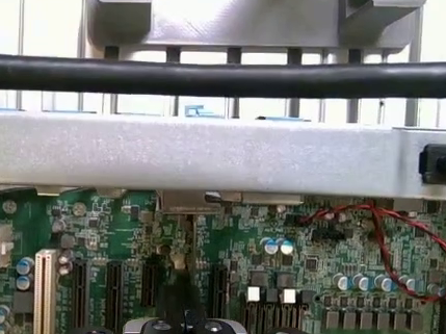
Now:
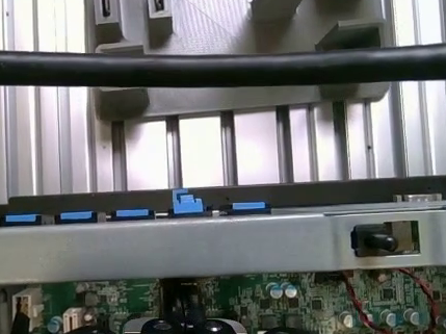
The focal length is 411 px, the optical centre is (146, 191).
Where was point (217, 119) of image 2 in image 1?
[224, 54]
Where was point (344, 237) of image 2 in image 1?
[412, 158]
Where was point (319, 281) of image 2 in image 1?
[317, 239]
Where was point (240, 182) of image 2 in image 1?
hidden
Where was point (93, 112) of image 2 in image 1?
[84, 34]
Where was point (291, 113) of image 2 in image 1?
[304, 57]
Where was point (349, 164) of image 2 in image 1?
[359, 120]
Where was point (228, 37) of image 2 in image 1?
out of view
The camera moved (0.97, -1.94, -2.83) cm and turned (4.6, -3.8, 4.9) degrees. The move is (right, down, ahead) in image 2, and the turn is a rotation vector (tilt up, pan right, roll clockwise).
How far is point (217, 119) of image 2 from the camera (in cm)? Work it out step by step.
Match in image 1: (224, 54)
Lens distortion: small
Without the rotation = (224, 54) rotated by (-4.6, 3.8, -4.9) degrees = (240, 81)
Disparity in y = 81 - 119 = -38 px
Pixels from centre = 81 - 191 = -110 px
Depth = (focal length * move down - pixels from centre * move ahead) / disparity = (411 * (-1.94) - (-110) * (-2.83)) / (-38) = (-797.34 - 311.3) / (-38) = -1108.64 / (-38) = 29.2 cm
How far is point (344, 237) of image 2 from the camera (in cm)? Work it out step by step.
Match in image 1: (412, 158)
Lens distortion: small
Without the rotation = (412, 158) rotated by (-4.6, 3.8, -4.9) degrees = (448, 166)
Disparity in x = 448 - 344 = 104 px
Pixels from centre = 448 - 146 = 302 px
Depth = (focal length * move right - pixels from centre * move ahead) / disparity = (411 * 0.97 - 302 * (-2.83)) / 104 = (398.67 - (-854.66)) / 104 = 1253.33 / 104 = 12.1 cm
